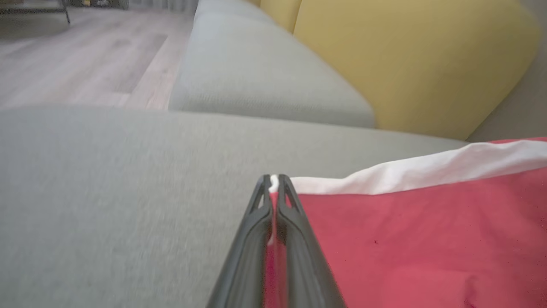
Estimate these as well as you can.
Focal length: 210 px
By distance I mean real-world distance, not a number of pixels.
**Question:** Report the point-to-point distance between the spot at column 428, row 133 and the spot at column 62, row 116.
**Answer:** 0.785 m

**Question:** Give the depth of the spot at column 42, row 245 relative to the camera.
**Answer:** 0.138 m

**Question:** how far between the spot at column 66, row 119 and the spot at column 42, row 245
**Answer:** 0.185 m

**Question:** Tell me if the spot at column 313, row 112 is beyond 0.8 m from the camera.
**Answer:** Nope

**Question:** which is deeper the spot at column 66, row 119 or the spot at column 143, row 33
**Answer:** The spot at column 143, row 33

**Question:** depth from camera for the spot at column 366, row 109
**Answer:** 0.594 m

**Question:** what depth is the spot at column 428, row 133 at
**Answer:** 0.586 m

